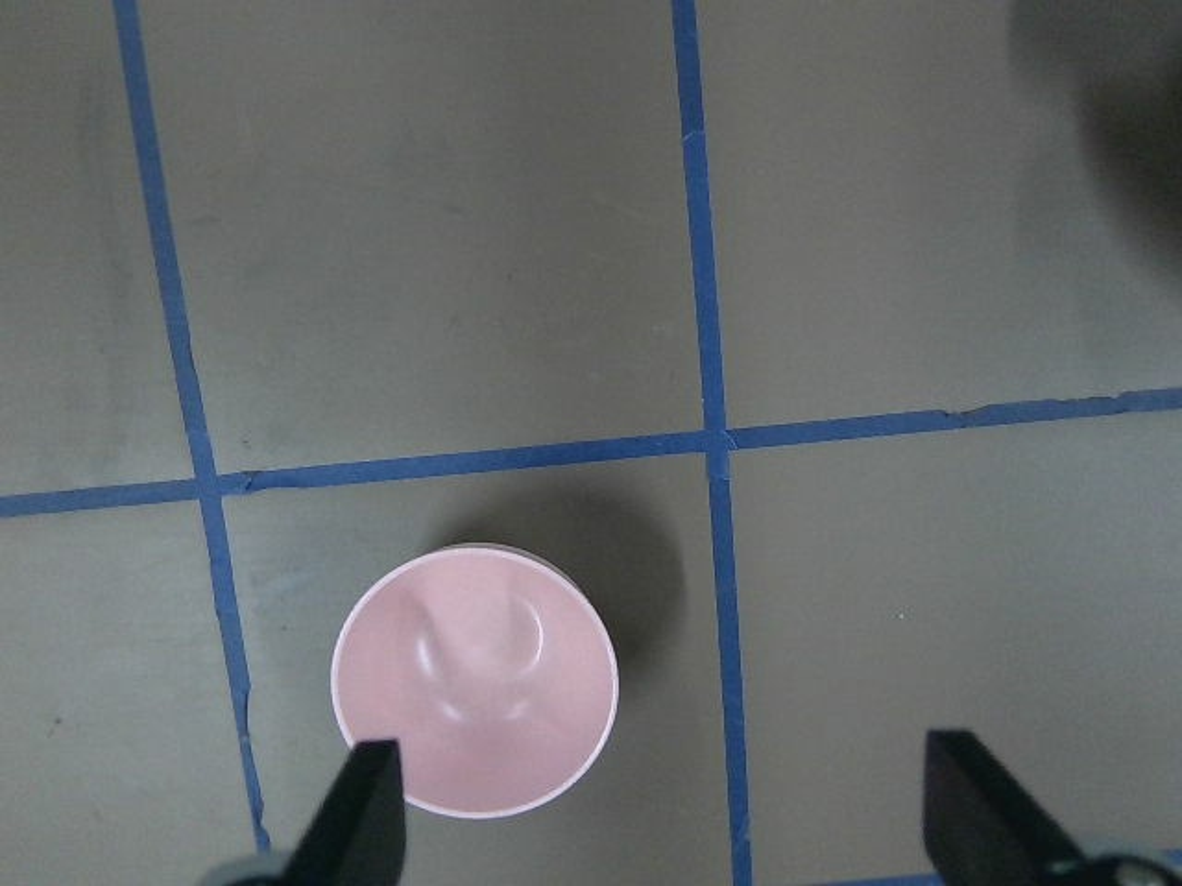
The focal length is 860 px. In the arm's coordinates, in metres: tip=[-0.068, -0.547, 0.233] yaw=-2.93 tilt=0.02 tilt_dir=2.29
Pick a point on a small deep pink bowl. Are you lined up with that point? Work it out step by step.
Small deep pink bowl: at (473, 656)
Spot straight below the gripper: (620, 508)
Error right in the picture: about -0.071 m
Error up in the picture: about -0.070 m
Picture right, in the arm's axes = (cos(yaw), sin(yaw)) = (cos(-2.93), sin(-2.93)) = (-0.978, -0.210)
Picture up, in the arm's axes = (-sin(yaw), cos(yaw)) = (0.210, -0.978)
Move = error right * picture right + error up * picture up = -0.071 * (-0.978, -0.210) + (-0.070) * (0.210, -0.978) = (0.055, 0.083) m
New position = tip + move = (-0.068, -0.547) + (0.055, 0.083) = (-0.013, -0.464) m
Distance to move = sqrt(0.055^2 + 0.083^2) = 0.100 m
Lined up (within 0.02 m)? 0.100 >= 0.02, so no
